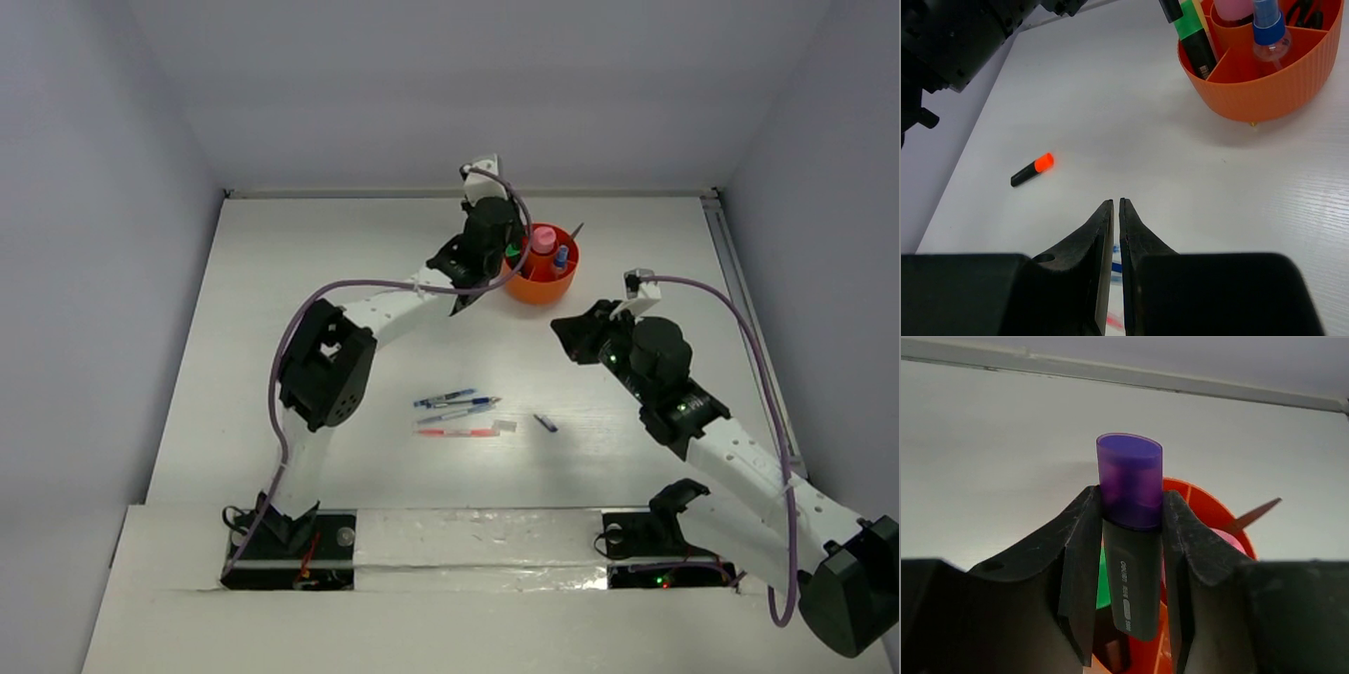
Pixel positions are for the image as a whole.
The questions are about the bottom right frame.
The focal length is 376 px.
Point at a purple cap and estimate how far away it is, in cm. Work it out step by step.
Pixel: (1128, 507)
Edges: (1128, 433), (1131, 529)
Apparent span = √((1131 - 1128)² + (529 - 433)²) = 96 px
True span ≈ 3.6 cm
Depth = focal length · true span / apparent span = 376 · 3.6 / 96 = 14.1 cm
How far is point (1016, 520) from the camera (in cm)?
32.6
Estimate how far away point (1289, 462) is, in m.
0.496
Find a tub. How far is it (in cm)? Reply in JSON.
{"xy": [1227, 513], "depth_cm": 29.2}
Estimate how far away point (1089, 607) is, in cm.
10.4
